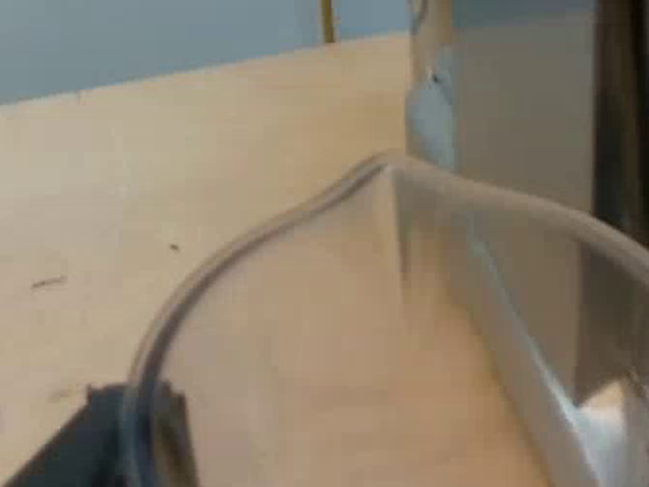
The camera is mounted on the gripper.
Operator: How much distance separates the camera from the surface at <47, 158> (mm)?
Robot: It's 533 mm away.
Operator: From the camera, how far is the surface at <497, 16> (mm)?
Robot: Depth: 327 mm.
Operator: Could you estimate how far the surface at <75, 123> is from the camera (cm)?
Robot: Approximately 55.3 cm.
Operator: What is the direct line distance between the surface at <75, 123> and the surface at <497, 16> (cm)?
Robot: It's about 27.9 cm.
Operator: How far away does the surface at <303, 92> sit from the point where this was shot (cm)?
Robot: The camera is 55.5 cm from the surface at <303, 92>.
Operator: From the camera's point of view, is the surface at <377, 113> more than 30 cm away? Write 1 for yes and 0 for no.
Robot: 1
